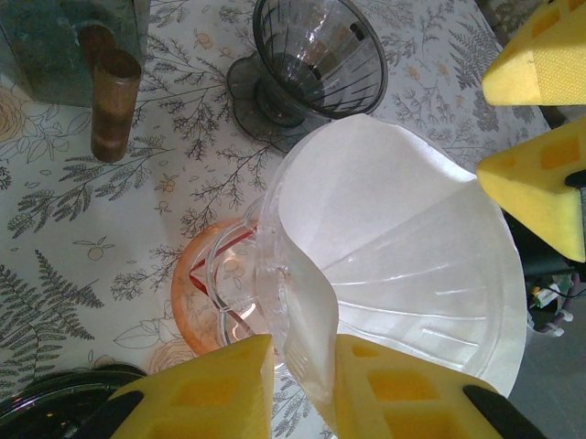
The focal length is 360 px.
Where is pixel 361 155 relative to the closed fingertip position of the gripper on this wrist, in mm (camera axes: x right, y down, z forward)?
(22, -58, 39)

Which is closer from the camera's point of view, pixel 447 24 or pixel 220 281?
pixel 220 281

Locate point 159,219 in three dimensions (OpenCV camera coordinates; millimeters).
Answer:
(-93, -1, 244)

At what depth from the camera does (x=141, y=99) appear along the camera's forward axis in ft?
0.841

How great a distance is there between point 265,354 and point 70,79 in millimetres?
211

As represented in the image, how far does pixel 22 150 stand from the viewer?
214mm

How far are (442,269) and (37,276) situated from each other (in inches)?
8.60

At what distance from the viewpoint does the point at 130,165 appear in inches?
9.54

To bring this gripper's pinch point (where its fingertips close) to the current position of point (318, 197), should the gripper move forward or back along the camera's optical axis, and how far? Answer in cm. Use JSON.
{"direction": "forward", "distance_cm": 4.1}

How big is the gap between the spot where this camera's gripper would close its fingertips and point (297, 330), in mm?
5

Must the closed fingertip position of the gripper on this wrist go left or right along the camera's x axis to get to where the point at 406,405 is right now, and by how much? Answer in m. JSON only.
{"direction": "right", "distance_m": 0.016}

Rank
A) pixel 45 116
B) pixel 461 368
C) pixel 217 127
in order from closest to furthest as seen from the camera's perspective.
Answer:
pixel 461 368, pixel 45 116, pixel 217 127

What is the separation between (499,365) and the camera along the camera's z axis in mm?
129

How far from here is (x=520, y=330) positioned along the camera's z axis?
135 mm

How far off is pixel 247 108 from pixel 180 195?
8.8 cm

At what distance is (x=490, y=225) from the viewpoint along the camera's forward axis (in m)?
0.140

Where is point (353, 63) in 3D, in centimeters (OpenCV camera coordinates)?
(4.5, -12.3, 27.8)

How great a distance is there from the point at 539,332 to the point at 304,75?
15.62 inches

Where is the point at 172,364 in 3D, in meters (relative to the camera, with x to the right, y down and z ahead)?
(-0.079, 0.092, 0.227)

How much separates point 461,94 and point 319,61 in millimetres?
250

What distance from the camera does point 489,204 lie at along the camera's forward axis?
0.138m

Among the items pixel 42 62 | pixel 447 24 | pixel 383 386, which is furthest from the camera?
pixel 447 24

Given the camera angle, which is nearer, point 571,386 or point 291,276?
point 291,276

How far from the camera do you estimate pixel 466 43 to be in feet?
1.588

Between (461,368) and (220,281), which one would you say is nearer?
(461,368)

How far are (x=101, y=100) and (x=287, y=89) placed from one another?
0.337ft

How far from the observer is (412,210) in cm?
15.2
